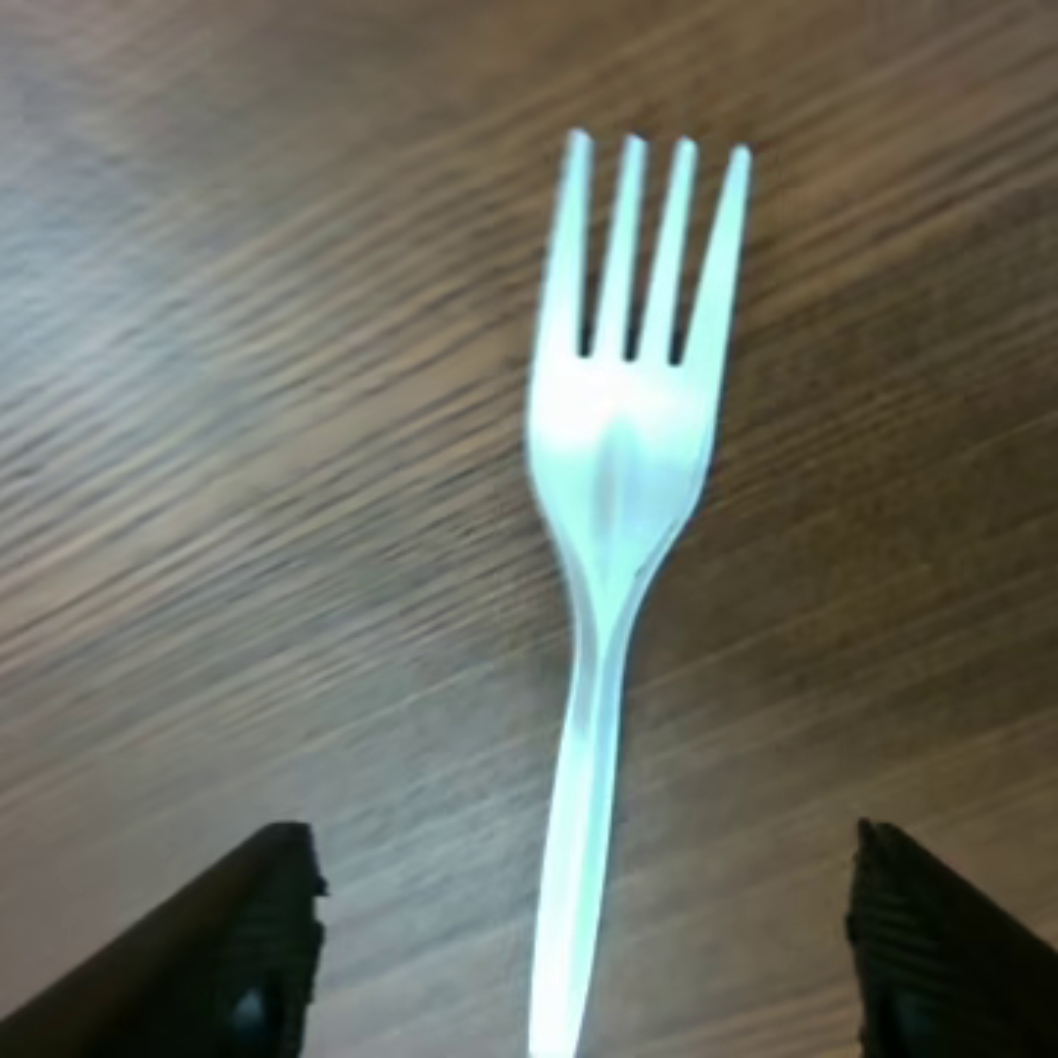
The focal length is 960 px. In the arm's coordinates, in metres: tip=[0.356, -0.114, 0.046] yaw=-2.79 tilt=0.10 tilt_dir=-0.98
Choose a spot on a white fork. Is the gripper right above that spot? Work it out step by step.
White fork: pixel (624, 407)
Spot straight below the gripper: (593, 623)
Offset right in the image ≈ 0.004 m
Offset up in the image ≈ 0.035 m
Image right, in the arm's axes = (cos(yaw), sin(yaw)) = (cos(-2.79), sin(-2.79)) = (-0.939, -0.344)
Image up, in the arm's axes = (-sin(yaw), cos(yaw)) = (0.344, -0.939)
Move = offset right × image right + offset up × image up = 0.004 × (-0.939, -0.344) + 0.035 × (0.344, -0.939) = (0.008, -0.034) m
Target = tip + move = (0.356, -0.114) + (0.008, -0.034) = (0.364, -0.148) m
Distance to move = √(0.008² + (-0.034)²) = 0.035 m
Lined up (within 0.02 m)? 0.035 ≥ 0.02, so no
